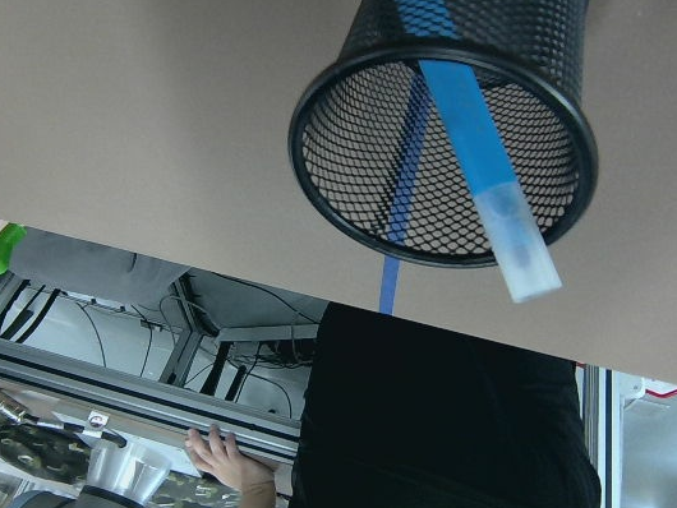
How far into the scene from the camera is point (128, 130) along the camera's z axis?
1.166ft

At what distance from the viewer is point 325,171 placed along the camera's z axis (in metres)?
0.201

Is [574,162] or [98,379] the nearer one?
[574,162]

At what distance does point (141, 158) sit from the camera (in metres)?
0.374

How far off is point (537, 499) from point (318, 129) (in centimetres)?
65.2

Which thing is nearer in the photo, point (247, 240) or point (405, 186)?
point (405, 186)

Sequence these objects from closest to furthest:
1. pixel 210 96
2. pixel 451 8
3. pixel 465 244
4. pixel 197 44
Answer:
pixel 451 8, pixel 465 244, pixel 197 44, pixel 210 96

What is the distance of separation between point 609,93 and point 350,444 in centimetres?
61.8

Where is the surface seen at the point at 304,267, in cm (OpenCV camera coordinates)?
(-2.4, 1.0, 42.5)

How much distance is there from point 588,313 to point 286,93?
9.17 inches

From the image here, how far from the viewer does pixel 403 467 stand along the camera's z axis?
0.726m

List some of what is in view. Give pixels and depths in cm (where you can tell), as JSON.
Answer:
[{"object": "blue pen", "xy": [468, 123], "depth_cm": 19.3}, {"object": "black mesh cup", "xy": [525, 9]}]

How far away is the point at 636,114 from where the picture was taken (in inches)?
10.01

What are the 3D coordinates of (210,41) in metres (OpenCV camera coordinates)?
(-0.062, -0.103, 0.285)

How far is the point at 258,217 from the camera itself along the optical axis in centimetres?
39.2

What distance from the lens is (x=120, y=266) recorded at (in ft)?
3.454

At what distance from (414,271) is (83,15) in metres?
0.242

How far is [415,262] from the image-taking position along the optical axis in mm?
217
